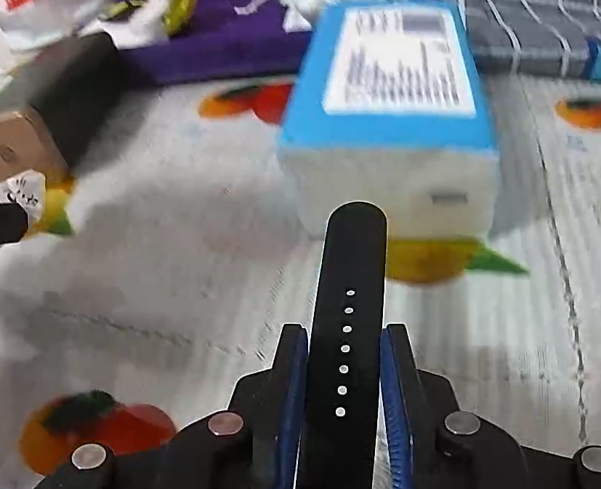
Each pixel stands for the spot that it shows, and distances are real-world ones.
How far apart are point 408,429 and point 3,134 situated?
303 millimetres

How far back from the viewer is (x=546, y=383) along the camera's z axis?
14.5 centimetres

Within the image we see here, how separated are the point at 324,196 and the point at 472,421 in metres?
0.13

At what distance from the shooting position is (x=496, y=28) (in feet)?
0.91

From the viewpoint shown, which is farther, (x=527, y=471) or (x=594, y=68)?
(x=594, y=68)

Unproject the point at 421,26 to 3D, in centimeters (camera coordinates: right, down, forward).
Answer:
(6.6, -12.2, 22.2)

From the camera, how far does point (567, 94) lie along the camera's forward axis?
25.7 centimetres

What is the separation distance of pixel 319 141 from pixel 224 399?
4.23 inches

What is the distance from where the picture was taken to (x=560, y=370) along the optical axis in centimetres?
14.7

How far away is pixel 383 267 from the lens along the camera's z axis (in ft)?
0.45

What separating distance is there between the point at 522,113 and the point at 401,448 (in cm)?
24.5

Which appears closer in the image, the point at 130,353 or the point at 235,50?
the point at 130,353

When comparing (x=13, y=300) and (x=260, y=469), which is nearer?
(x=260, y=469)

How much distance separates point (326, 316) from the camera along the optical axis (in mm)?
124

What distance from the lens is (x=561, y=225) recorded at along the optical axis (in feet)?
0.62

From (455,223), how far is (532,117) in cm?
11.8

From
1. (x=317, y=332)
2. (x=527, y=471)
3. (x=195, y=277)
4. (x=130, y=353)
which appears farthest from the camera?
(x=195, y=277)

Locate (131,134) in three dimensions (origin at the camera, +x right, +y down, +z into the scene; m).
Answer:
(-0.126, -0.078, 0.306)

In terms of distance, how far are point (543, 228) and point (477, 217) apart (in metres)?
0.04

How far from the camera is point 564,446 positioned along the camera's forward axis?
12.8 cm

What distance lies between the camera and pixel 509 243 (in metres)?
0.19

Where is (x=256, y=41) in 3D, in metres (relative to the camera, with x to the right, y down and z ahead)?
(-0.035, -0.147, 0.302)

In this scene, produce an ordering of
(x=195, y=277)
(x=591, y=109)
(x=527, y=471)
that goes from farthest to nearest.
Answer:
(x=591, y=109) → (x=195, y=277) → (x=527, y=471)
